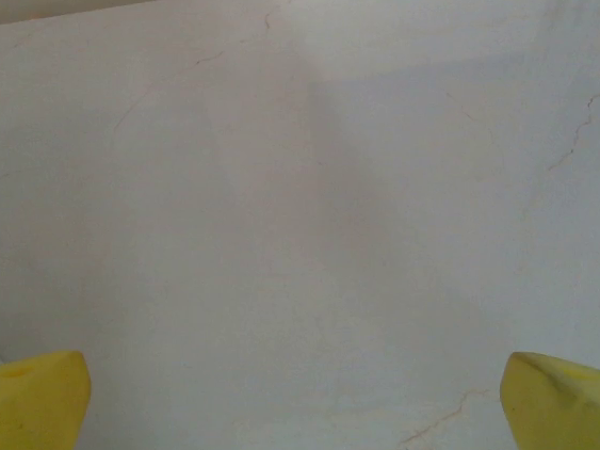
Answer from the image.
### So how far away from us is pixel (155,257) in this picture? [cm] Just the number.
19.6

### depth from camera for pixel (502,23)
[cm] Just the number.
29.4

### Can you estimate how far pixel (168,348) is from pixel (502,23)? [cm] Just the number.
30.0

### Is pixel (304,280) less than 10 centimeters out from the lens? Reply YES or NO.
NO

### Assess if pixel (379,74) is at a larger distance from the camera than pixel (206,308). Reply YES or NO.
YES

